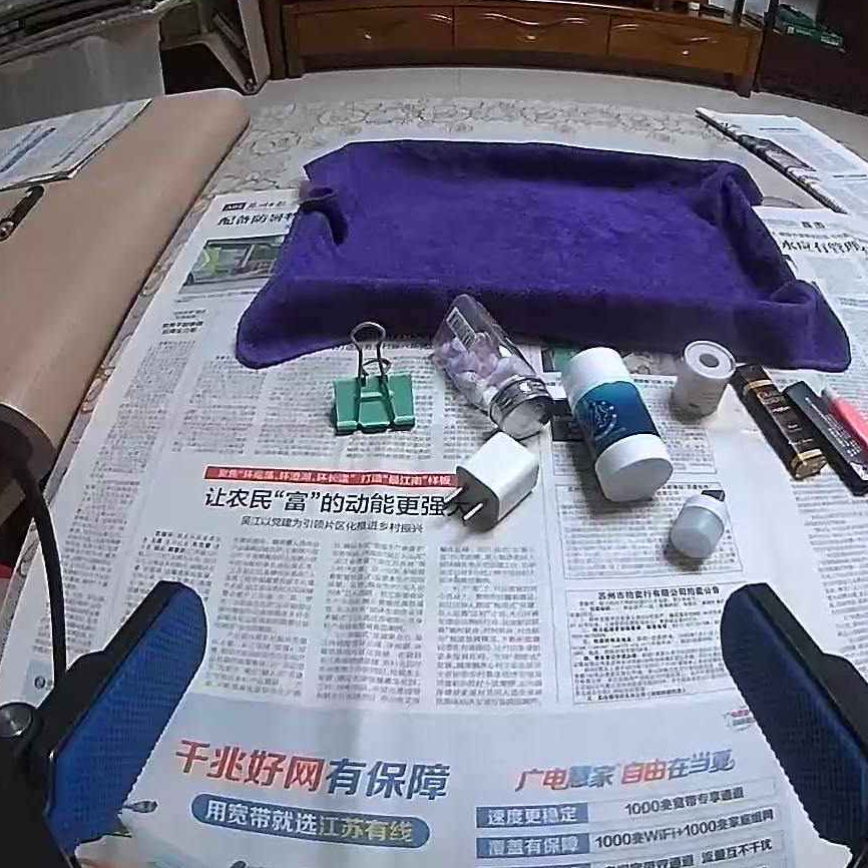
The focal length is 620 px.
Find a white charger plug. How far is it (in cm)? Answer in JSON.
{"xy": [500, 473], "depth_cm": 27.2}
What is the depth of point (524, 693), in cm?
22.9
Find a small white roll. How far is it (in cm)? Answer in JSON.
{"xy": [706, 369], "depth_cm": 31.3}
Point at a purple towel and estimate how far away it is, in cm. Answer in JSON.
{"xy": [577, 247], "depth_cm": 43.1}
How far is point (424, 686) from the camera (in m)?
0.23
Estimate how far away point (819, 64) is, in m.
1.95
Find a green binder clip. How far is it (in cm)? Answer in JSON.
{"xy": [372, 400], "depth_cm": 31.9}
